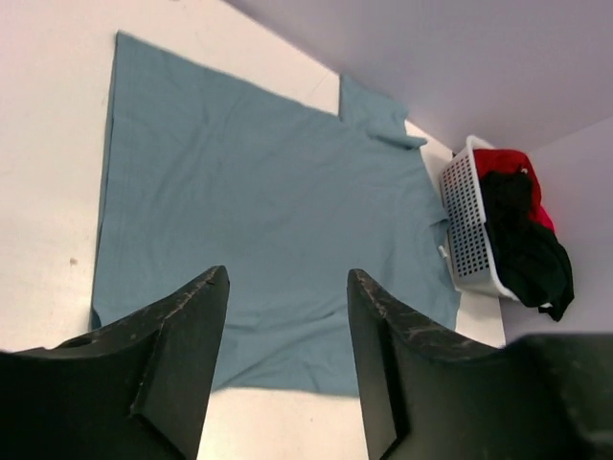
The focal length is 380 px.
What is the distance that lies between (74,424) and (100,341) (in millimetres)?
20

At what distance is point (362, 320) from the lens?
4.56 inches

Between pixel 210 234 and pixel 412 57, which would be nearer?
pixel 210 234

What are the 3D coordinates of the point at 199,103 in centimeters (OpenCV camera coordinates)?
(-14.2, -18.6, 53.4)

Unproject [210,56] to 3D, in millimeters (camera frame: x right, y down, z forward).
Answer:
(-136, -271, 571)

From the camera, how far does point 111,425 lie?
0.066 m

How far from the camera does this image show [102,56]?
1.534 ft

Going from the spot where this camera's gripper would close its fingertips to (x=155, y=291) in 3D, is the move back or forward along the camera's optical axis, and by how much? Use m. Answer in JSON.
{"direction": "forward", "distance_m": 0.272}

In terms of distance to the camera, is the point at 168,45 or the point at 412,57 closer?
the point at 168,45

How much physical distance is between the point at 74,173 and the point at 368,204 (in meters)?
0.465

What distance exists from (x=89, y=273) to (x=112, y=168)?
126 millimetres

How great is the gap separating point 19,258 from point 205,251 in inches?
7.48

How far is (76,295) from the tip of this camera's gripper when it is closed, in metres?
0.318

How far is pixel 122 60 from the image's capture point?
48.1 cm

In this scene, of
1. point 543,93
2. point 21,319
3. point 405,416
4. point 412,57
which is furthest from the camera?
point 543,93

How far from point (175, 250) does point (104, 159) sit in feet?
0.434

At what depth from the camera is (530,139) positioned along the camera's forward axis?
0.906 meters

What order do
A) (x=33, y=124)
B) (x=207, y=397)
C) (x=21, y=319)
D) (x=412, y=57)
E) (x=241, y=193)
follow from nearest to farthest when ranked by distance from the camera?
(x=207, y=397) → (x=21, y=319) → (x=33, y=124) → (x=241, y=193) → (x=412, y=57)

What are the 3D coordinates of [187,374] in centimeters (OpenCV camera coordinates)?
(-3.1, 3.8, 10.2)

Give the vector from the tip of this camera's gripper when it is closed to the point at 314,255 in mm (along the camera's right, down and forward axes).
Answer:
(29, 16, 426)

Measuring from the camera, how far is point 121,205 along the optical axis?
42.7 cm

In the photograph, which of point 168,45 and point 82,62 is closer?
point 82,62

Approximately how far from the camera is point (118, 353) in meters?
0.066

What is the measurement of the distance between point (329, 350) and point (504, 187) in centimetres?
53.9

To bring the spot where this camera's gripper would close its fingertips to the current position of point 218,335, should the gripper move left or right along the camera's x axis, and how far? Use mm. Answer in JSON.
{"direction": "left", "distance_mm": 25}

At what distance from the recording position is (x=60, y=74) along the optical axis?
431mm

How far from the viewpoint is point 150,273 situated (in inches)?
16.72
